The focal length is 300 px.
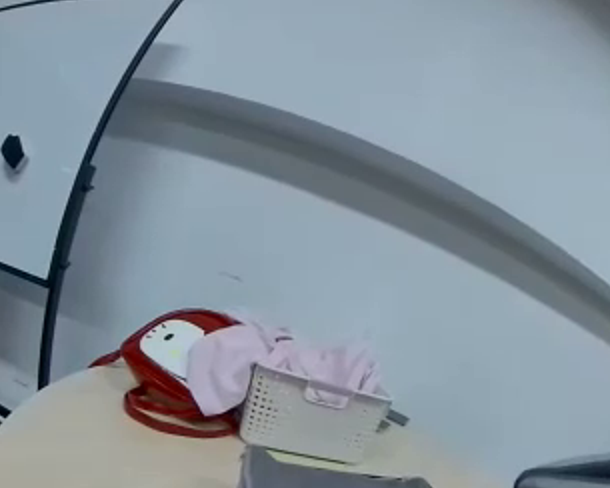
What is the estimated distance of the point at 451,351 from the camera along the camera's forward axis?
921 millimetres

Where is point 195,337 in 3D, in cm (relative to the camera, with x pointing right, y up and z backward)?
(-18.9, -14.7, -48.5)

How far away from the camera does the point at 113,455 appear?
0.285 meters

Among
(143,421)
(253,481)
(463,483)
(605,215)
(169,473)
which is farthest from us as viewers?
(605,215)

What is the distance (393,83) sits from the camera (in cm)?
92.2

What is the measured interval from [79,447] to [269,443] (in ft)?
0.906

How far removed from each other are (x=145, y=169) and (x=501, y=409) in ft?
5.091

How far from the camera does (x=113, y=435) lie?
32.6 centimetres

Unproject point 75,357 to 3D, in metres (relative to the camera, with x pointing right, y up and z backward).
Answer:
(-0.841, -0.337, -0.918)

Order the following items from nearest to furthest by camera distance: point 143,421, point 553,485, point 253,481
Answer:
1. point 553,485
2. point 253,481
3. point 143,421

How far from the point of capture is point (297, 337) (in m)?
0.685

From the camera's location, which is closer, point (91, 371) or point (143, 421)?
point (143, 421)

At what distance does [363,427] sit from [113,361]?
52.5 centimetres

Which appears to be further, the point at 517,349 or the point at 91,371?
the point at 517,349

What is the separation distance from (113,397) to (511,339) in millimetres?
1210

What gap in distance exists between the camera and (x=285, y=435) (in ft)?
1.337

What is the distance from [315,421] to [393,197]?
78.5cm

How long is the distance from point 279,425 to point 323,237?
656mm

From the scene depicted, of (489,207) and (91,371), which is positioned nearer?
(91,371)

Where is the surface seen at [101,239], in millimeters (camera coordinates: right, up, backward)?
(-692, 55, -985)

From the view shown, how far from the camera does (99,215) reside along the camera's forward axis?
998 millimetres

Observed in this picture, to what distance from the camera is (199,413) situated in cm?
40.5

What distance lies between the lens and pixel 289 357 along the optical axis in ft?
1.948
